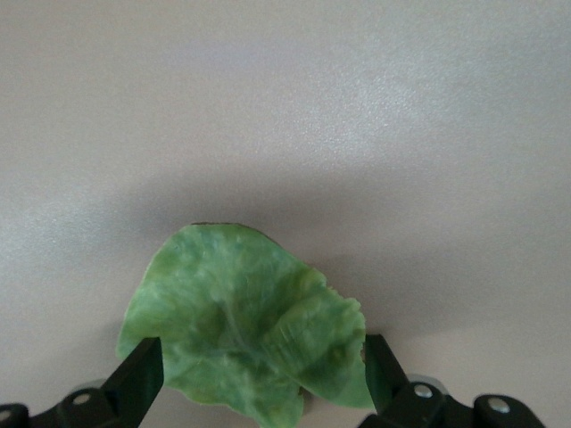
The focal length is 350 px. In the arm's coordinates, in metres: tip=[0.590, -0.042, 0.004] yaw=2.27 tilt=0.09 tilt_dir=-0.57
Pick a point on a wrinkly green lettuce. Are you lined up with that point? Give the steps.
Wrinkly green lettuce: pixel (242, 331)
Spot straight below the gripper: (264, 341)
Error right in the image ≈ -0.011 m
Error up in the image ≈ 0.005 m
Image right, in the arm's axes = (cos(yaw), sin(yaw)) = (cos(2.27), sin(2.27)) = (-0.644, 0.765)
Image up, in the arm's axes = (-sin(yaw), cos(yaw)) = (-0.765, -0.644)
Move = error right × image right + error up × image up = -0.011 × (-0.644, 0.765) + 0.005 × (-0.765, -0.644) = (0.003, -0.012) m
Goal = tip + move = (0.590, -0.042) + (0.003, -0.012) = (0.593, -0.054) m
Length of the move = √(0.003² + (-0.012)²) = 0.012 m
Lined up (within 0.02 m)? 0.012 < 0.02, so yes
